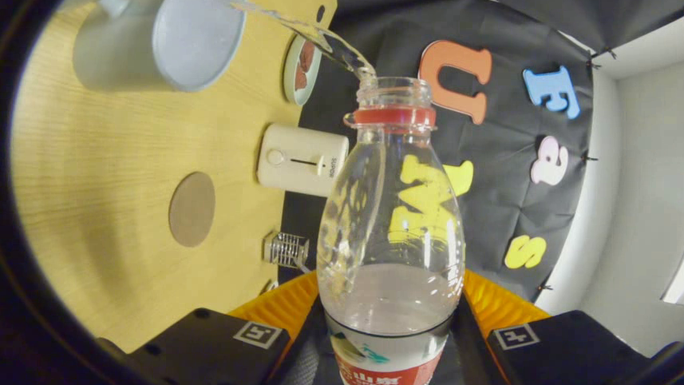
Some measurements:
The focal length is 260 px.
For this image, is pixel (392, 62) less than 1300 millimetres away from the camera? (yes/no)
Yes.
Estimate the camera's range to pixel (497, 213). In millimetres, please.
About 943 millimetres.
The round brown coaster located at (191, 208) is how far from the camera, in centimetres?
About 27.3 centimetres.
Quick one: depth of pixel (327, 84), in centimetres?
About 76.5 centimetres.
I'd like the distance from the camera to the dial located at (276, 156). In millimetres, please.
About 460 millimetres.
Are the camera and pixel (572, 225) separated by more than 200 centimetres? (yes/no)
No.
